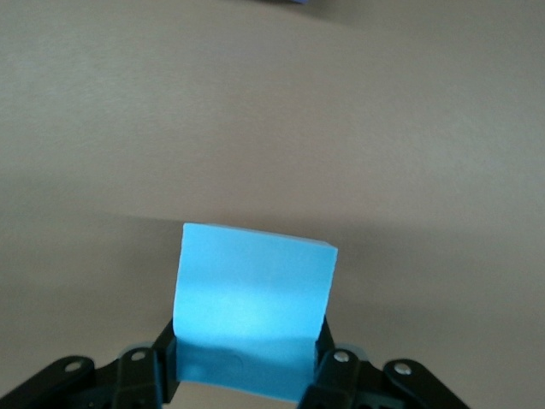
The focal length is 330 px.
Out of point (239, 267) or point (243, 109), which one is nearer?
point (239, 267)

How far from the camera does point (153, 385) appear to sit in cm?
9.4

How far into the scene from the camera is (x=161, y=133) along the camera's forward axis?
0.615 feet

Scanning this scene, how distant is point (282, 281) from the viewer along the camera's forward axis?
12.9cm

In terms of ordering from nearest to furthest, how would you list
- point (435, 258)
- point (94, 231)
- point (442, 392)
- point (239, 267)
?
point (442, 392), point (239, 267), point (94, 231), point (435, 258)

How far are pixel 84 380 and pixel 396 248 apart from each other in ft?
0.58

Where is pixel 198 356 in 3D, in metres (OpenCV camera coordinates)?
(-0.030, 0.060, 0.131)

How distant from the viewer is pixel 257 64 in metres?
0.19

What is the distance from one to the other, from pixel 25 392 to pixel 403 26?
0.24 m

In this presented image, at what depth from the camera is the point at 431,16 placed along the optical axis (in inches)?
7.78

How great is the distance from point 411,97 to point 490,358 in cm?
18.8

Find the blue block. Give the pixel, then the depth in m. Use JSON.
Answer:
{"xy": [255, 286], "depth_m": 0.129}

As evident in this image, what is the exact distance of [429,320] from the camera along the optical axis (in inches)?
8.67

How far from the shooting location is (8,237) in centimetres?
18.4

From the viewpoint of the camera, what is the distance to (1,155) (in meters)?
0.18

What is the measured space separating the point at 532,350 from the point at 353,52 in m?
0.24

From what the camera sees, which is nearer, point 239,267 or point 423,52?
point 239,267

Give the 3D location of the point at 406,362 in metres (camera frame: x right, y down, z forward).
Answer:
(0.044, 0.052, 0.108)
